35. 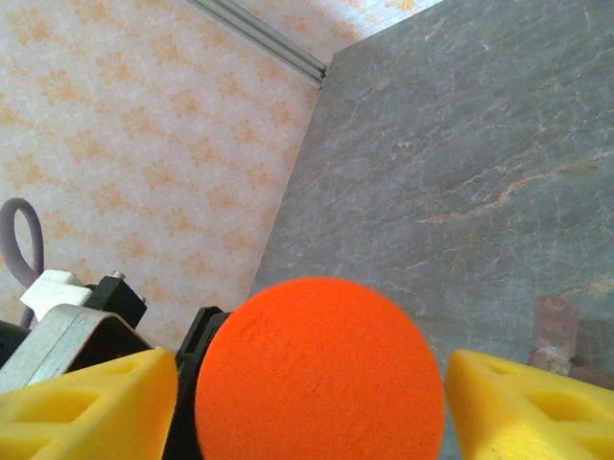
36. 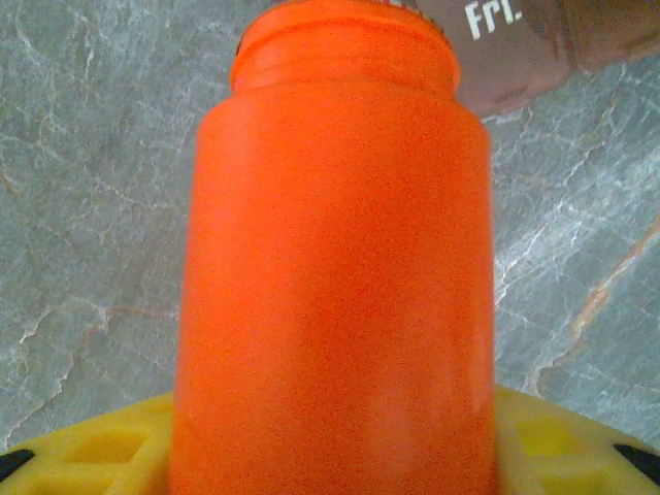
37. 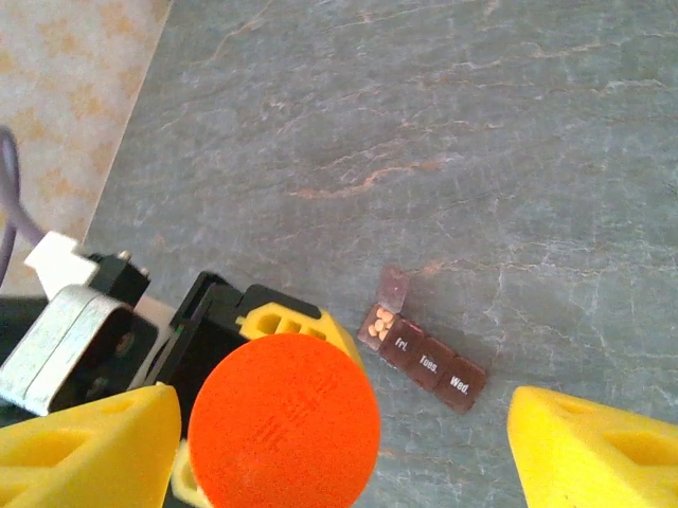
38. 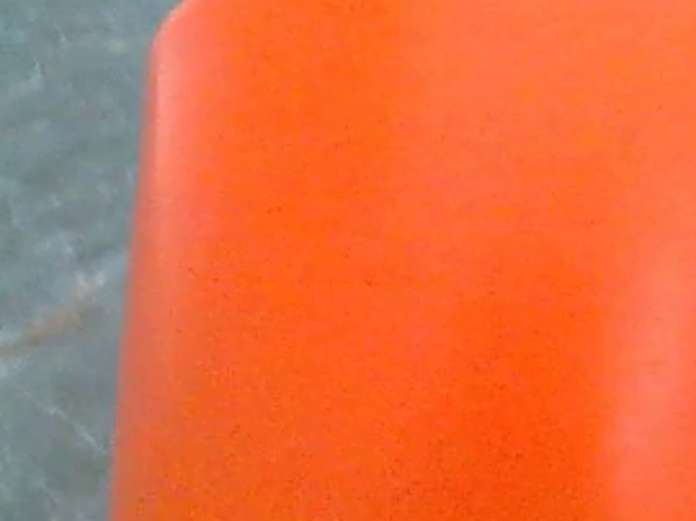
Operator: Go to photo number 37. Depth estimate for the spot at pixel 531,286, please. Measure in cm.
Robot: 33.5 centimetres.
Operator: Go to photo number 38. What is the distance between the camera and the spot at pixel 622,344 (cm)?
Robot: 5.0 centimetres.
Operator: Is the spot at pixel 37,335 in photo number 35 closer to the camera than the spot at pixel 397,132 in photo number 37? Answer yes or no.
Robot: Yes.
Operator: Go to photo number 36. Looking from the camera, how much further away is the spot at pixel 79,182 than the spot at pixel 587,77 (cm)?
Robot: 2.4 centimetres.
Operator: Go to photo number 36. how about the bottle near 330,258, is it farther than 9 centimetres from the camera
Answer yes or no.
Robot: No.
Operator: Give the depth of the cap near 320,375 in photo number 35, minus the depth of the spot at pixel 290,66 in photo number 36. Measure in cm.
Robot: 2.1 centimetres.
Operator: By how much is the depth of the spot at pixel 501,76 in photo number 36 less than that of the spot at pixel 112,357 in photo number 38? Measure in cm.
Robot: 18.2 centimetres.
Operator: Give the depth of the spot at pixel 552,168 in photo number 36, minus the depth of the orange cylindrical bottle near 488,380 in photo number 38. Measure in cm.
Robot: 6.9 centimetres.
